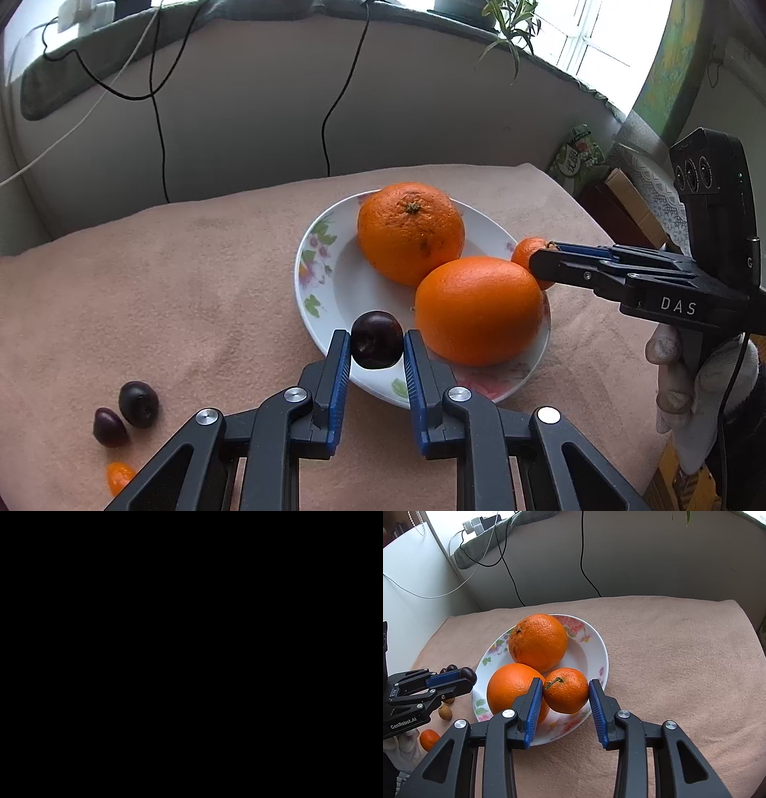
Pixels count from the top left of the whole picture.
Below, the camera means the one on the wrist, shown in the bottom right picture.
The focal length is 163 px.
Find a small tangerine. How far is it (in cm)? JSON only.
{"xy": [566, 690], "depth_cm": 11.3}
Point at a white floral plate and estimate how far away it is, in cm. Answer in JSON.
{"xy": [597, 649], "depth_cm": 17.4}
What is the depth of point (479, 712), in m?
0.164
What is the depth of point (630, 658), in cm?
18.5
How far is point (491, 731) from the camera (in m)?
0.062
